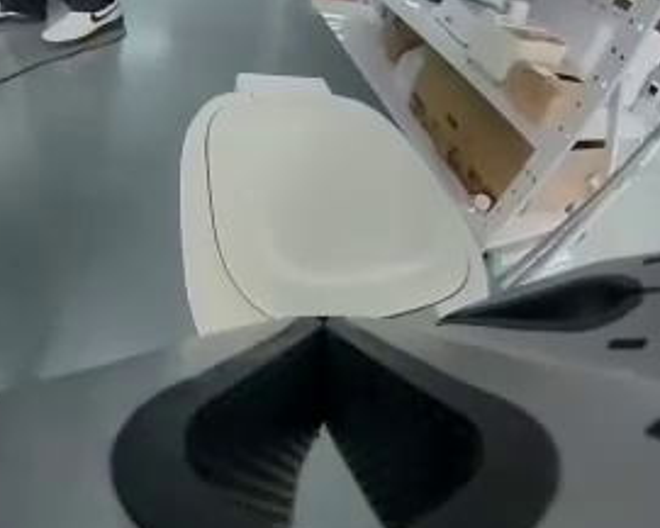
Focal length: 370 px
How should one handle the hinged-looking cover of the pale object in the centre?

Lift it gently by its edge.

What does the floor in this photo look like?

The floor is a smooth, slightly glossy grey surface.

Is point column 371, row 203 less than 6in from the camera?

No.

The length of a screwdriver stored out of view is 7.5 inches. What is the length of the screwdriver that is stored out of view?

7.5 inches

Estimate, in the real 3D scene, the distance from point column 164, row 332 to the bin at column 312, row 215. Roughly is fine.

My estimate is 17in.

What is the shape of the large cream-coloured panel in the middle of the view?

It is a rounded, roughly oval shape.

